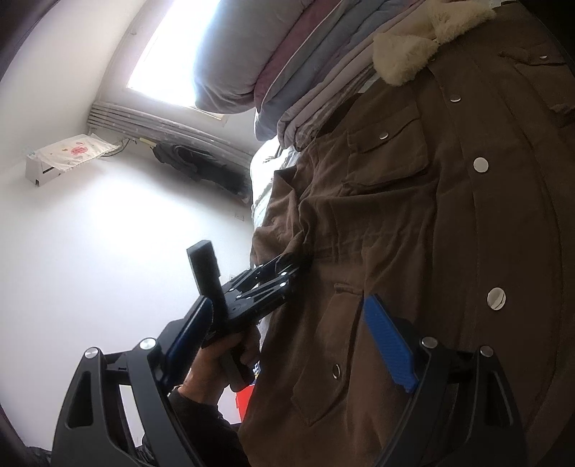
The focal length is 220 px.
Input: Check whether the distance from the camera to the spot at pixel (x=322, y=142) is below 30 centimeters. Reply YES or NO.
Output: NO
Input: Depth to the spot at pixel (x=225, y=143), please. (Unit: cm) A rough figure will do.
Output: Approx. 241 centimeters
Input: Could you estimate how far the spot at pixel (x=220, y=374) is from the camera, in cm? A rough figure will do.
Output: Approx. 24 centimeters
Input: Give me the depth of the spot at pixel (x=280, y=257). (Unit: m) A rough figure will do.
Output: Approx. 0.34 meters
